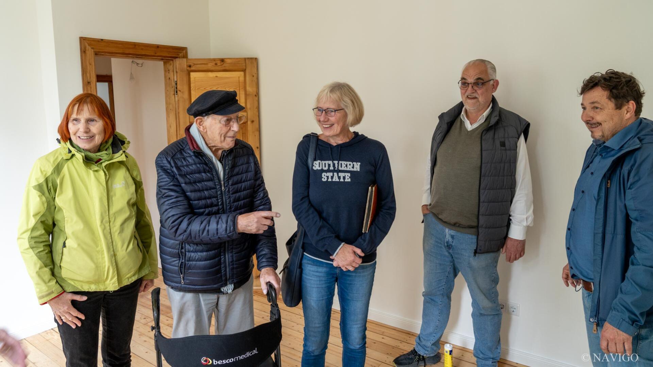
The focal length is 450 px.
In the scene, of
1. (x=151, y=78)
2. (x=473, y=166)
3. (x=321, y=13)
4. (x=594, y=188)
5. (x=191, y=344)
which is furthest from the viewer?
(x=151, y=78)

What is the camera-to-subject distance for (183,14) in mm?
4211

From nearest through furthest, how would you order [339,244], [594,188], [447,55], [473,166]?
[594,188], [339,244], [473,166], [447,55]

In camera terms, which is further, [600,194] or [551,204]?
[551,204]

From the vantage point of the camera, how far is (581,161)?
264cm

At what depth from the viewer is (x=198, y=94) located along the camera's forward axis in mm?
4266

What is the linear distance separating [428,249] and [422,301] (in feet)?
2.38

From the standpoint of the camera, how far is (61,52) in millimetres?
3312

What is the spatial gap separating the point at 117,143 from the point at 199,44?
257 centimetres

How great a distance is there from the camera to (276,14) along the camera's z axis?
3922 mm

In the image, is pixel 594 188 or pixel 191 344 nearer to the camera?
pixel 191 344

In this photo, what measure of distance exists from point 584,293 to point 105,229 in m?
2.12

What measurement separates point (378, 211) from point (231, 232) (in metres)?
0.78

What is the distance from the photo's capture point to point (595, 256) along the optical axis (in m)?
1.80

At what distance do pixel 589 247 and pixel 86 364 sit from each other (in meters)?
2.23

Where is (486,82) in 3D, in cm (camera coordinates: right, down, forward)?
(90, -57, 253)

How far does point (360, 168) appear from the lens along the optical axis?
7.13 feet

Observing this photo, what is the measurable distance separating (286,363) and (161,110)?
305cm

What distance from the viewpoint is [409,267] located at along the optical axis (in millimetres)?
3406

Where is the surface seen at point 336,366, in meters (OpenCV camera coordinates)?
(0.06, 1.21, 2.97)

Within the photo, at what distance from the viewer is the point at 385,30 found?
3305mm

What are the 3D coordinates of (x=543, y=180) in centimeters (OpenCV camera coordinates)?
(134, -2, 277)

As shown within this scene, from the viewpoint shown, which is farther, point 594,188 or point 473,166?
point 473,166
